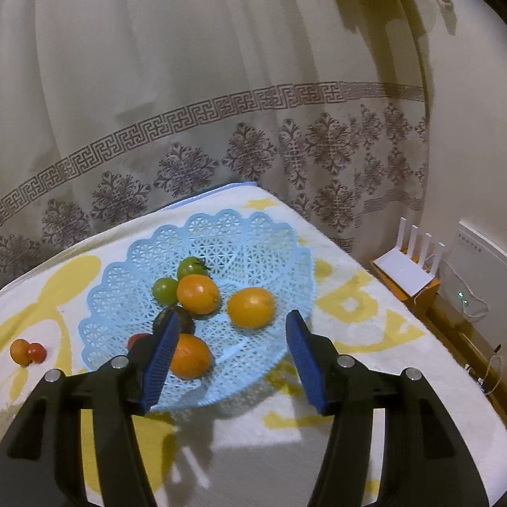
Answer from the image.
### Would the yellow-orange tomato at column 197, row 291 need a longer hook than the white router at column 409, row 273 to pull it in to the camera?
No.

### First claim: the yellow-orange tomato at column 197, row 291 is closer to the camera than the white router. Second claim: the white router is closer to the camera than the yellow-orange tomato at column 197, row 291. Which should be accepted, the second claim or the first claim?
The first claim.

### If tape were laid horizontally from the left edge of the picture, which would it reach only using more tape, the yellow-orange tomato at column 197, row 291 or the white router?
The white router.

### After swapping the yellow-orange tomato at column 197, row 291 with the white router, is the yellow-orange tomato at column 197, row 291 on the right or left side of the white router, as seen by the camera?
Right.

